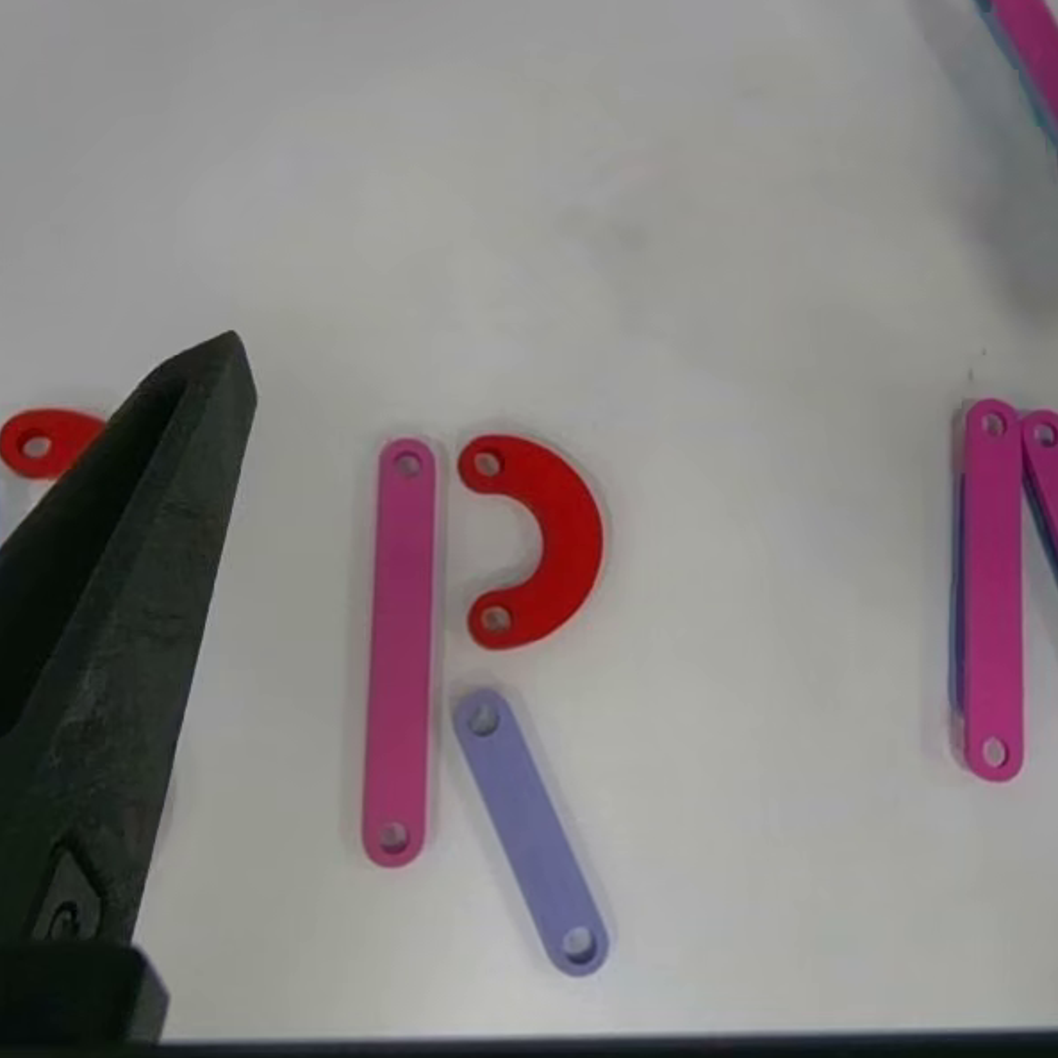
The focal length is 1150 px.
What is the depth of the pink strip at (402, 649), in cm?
34.8
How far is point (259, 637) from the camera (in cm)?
35.0
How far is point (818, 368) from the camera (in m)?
0.41
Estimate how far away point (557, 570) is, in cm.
36.8
